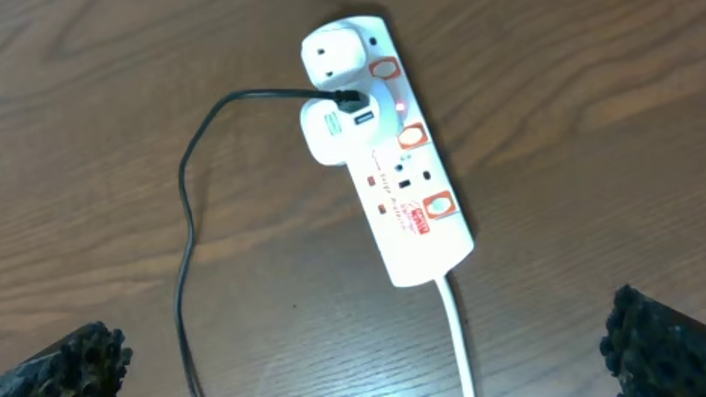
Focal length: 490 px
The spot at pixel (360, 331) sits 39.6cm from the camera.
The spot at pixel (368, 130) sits 33.2cm from the camera.
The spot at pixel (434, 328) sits 38.3cm from the camera.
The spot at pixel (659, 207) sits 34.6cm from the camera.
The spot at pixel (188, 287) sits 43.1cm from the camera.
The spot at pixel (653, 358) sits 7.9cm from the camera.
